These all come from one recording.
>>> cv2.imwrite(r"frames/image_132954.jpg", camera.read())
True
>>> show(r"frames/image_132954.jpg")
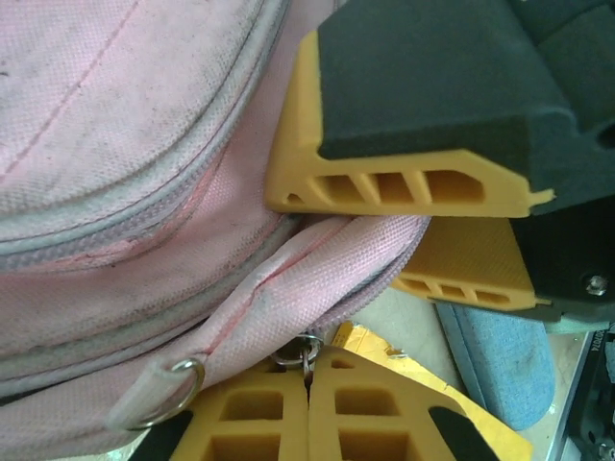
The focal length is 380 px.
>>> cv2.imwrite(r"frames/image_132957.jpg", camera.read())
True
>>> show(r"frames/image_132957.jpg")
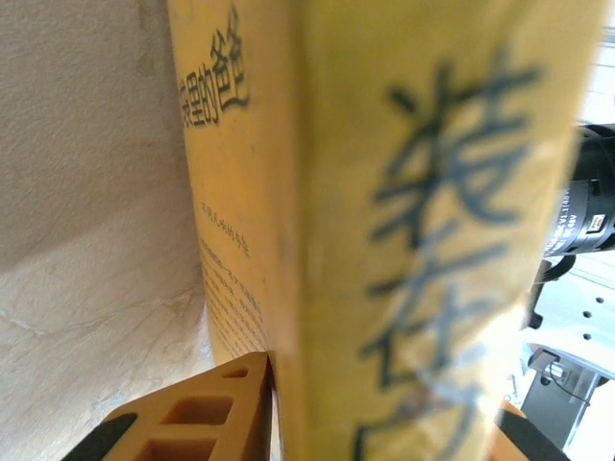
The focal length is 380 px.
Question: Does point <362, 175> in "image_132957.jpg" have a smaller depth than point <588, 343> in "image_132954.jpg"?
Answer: yes

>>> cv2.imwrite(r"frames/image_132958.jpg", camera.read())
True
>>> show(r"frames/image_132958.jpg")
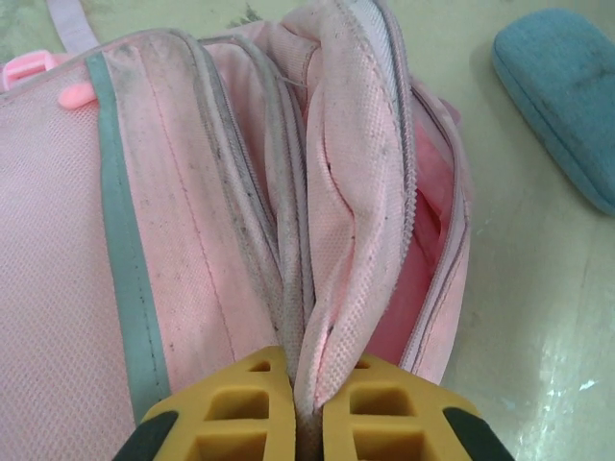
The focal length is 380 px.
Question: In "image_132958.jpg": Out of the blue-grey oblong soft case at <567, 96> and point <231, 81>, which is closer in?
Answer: point <231, 81>

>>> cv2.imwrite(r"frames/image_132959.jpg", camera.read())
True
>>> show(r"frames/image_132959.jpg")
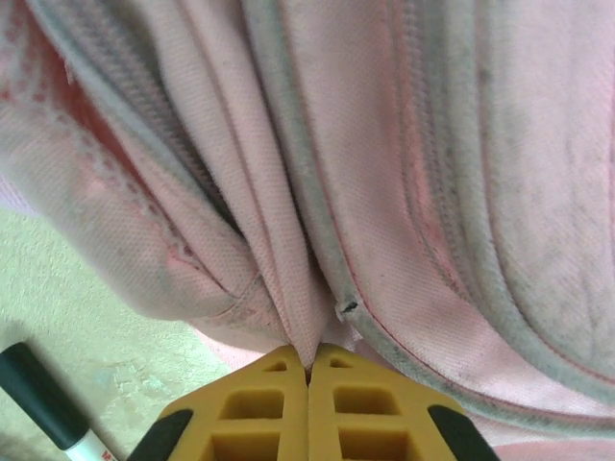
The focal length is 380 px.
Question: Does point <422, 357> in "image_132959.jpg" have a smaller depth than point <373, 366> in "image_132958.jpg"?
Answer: no

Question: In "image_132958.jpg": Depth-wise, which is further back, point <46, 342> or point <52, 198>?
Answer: point <52, 198>

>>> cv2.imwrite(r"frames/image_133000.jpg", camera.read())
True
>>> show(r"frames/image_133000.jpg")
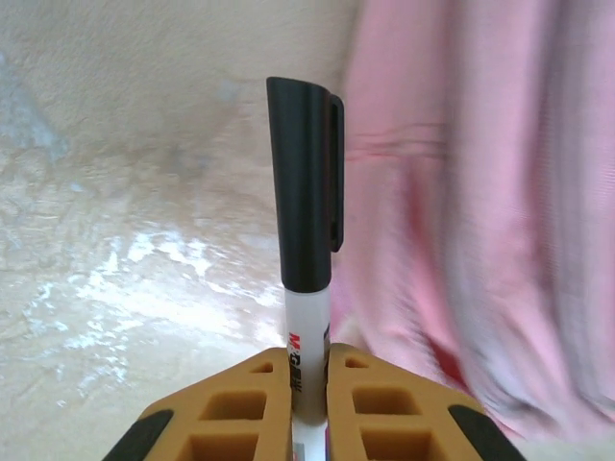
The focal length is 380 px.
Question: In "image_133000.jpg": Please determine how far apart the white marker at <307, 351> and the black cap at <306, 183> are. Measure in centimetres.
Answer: 3.4 centimetres

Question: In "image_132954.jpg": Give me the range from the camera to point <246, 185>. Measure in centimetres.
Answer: 9.7 centimetres

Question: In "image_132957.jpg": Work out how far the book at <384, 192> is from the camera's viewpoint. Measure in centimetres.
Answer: 4.3 centimetres

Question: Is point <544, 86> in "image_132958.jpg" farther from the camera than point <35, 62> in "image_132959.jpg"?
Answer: yes

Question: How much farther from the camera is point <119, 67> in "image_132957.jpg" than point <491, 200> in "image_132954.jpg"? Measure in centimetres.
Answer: 3.8 centimetres

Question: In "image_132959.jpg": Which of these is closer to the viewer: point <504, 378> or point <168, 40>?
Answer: point <168, 40>

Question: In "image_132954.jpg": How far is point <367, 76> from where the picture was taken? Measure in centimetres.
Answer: 6.7 centimetres

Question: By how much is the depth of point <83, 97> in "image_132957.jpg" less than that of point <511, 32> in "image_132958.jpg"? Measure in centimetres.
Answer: 16.6 centimetres

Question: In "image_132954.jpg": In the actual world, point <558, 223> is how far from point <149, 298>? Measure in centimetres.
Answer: 10.8 centimetres

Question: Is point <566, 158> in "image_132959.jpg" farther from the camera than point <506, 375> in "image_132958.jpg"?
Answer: no

